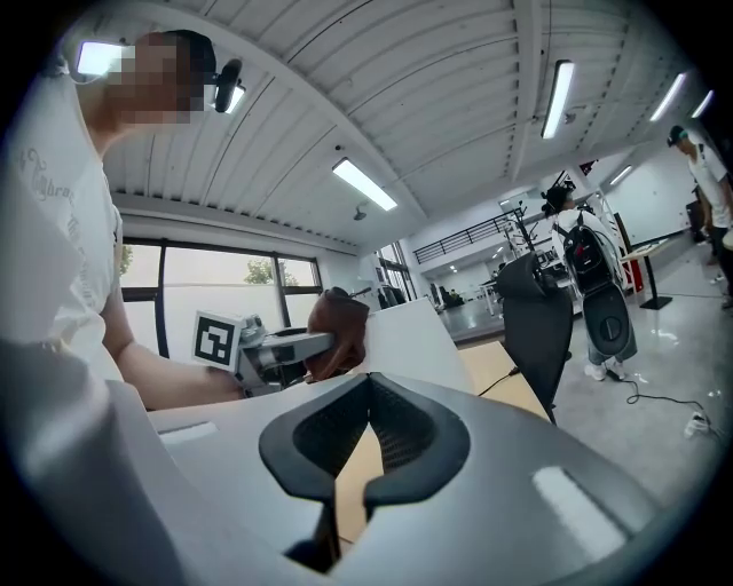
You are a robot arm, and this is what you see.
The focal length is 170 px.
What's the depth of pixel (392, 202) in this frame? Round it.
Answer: Looks like 7 ft.
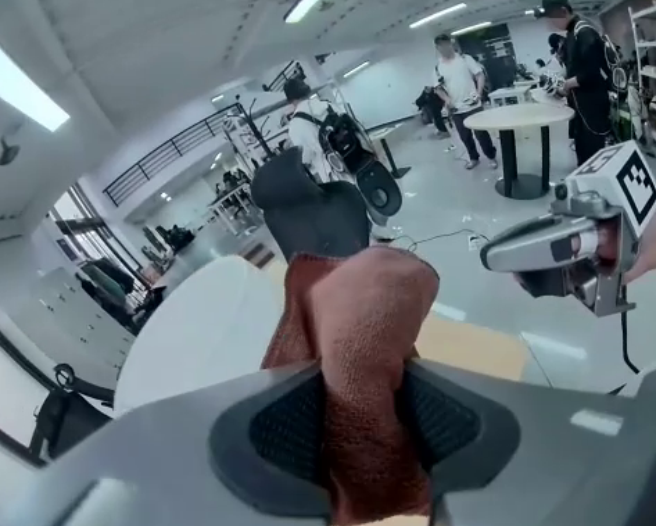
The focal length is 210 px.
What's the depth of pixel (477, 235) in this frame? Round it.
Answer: Looks like 5 ft.
